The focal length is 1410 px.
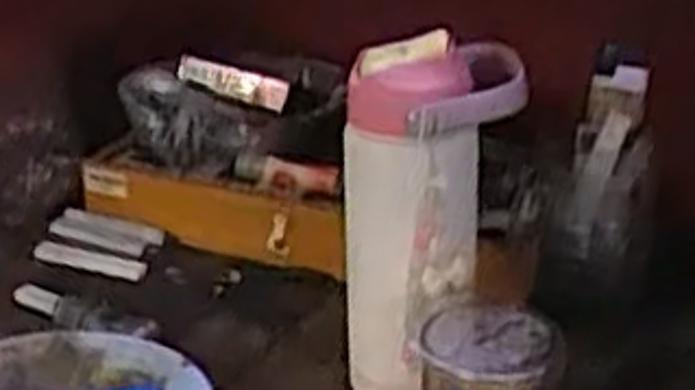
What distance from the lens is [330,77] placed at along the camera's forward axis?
1166 mm

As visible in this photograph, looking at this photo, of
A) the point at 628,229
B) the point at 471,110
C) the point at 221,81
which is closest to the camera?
the point at 471,110

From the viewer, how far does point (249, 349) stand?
3.070 feet

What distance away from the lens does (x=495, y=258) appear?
98.8 centimetres

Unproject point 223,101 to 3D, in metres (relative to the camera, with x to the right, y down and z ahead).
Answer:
(-0.098, -0.074, 1.119)

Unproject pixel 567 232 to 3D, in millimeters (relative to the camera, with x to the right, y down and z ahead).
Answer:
(143, 24, 947)

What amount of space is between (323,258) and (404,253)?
20.0 cm

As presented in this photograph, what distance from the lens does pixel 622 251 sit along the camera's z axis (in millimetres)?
929

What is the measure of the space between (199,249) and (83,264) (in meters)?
0.090

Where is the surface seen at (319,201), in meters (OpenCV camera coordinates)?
(-0.021, 0.005, 1.045)

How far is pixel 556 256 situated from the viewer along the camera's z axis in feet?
3.137

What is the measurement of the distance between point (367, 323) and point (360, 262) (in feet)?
0.123

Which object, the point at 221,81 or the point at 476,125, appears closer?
the point at 476,125

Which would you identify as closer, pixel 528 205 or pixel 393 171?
pixel 393 171

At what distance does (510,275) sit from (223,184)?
0.777ft

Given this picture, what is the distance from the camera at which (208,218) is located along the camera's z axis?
42.35 inches

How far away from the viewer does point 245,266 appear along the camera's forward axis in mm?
1042

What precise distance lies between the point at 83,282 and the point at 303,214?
6.83 inches

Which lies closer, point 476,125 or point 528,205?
point 476,125

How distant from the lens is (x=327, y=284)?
1016 millimetres

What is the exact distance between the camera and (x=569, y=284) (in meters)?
0.964

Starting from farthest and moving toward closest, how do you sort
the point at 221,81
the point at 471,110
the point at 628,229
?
the point at 221,81, the point at 628,229, the point at 471,110

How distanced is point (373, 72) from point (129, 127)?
35.1 centimetres
